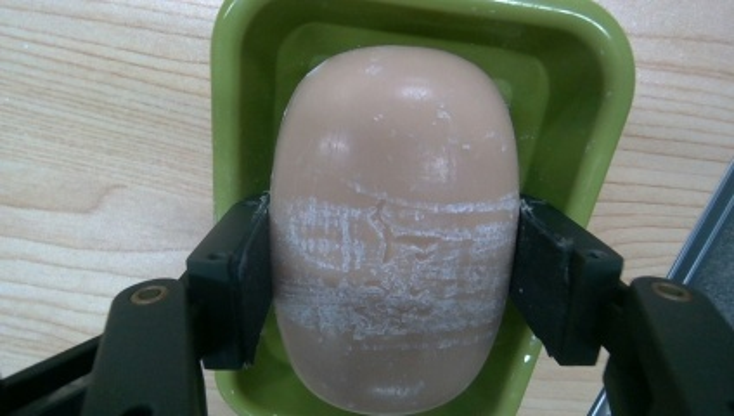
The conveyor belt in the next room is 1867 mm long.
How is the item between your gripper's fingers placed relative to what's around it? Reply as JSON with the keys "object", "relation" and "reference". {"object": "beige bar", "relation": "in", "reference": "green tray"}
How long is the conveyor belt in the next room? 1867 mm
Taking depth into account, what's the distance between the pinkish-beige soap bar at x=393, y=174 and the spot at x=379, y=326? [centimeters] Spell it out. three centimetres
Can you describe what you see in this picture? Two black gripper fingers are on either side of a smooth, rounded, pinkish-beige bar that looks like soap, with whitish marks across it, over a green tray on a light wooden surface.
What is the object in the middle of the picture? It's a rounded, pinkish-beige bar that looks like soap.
